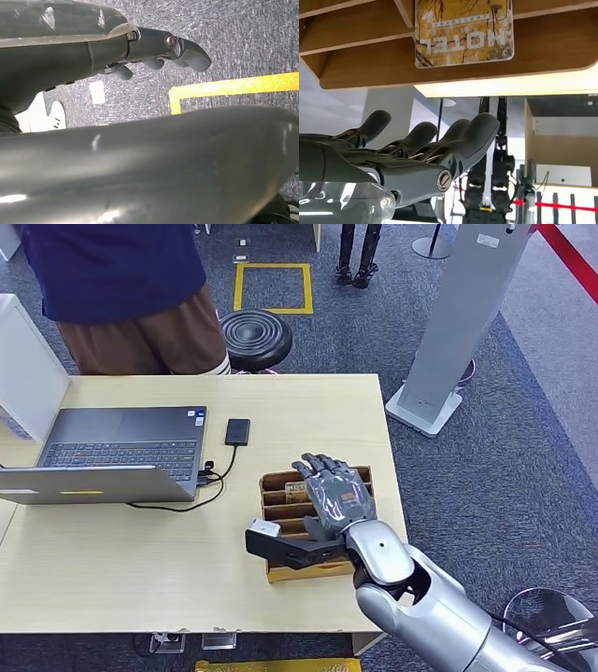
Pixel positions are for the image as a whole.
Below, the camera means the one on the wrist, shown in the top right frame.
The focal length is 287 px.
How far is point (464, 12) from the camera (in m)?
0.142
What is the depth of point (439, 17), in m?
0.148
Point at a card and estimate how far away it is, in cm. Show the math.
Pixel: (464, 19)
Edges: (415, 24), (512, 15)
Apparent size = √((512 - 415)² + (24 - 15)²) = 97 px
Actual size ≈ 5.1 cm
Distance from the camera = focal length · actual size / apparent size = 287 · 5.1 / 97 = 15.1 cm
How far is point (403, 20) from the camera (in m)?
0.160
